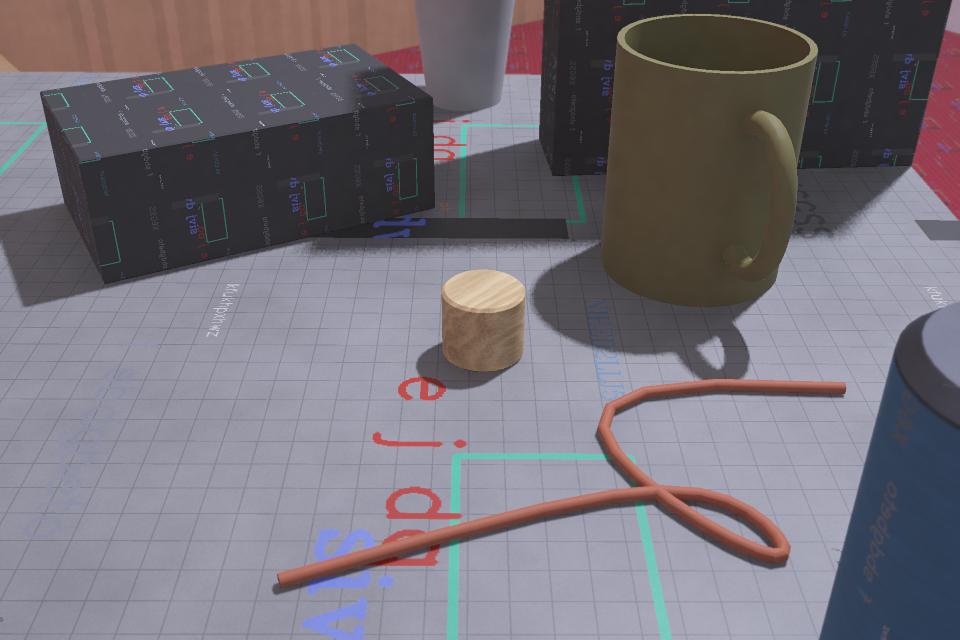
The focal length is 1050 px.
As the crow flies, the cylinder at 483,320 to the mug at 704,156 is 11.5 cm.
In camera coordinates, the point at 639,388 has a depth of 40.6 cm.
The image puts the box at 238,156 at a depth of 48.2 cm.
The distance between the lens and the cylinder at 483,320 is 40.8 cm.
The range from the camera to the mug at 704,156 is 43.0 cm.
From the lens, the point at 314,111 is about 49.9 cm away.
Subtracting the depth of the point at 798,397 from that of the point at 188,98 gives 10.3 cm.
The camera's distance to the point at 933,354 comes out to 19.4 cm.
